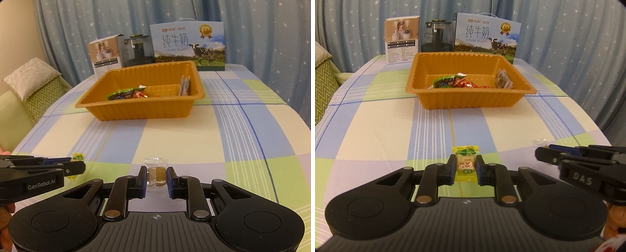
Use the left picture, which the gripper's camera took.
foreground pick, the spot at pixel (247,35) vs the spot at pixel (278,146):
The spot at pixel (278,146)
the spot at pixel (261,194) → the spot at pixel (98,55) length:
0.682 m
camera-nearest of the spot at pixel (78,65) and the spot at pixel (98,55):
The spot at pixel (98,55)
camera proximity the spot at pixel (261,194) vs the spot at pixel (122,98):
The spot at pixel (261,194)
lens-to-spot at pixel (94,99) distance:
0.362 m
